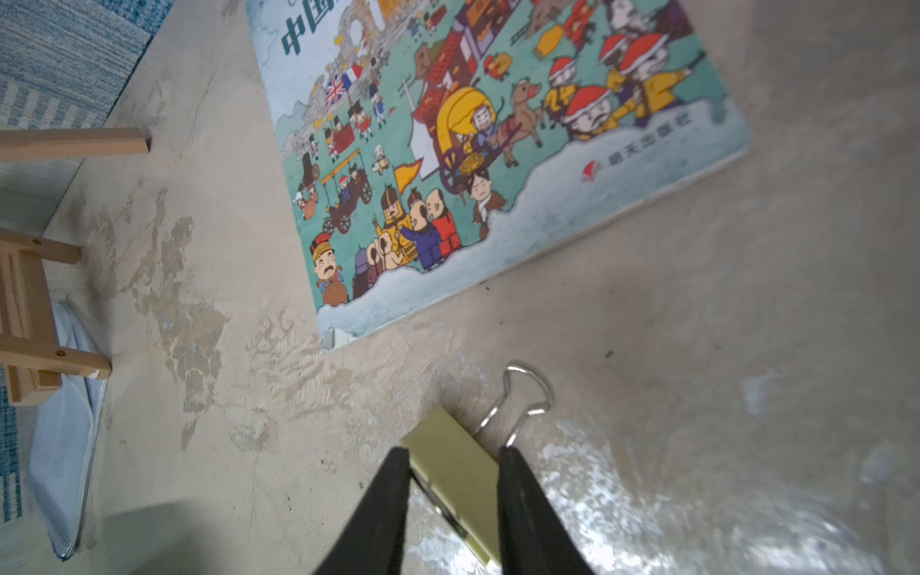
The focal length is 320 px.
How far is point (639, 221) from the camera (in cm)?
11.1
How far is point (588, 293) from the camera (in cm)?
11.8
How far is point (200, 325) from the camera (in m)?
0.251
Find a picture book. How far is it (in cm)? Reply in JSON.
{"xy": [477, 126], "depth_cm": 13.2}
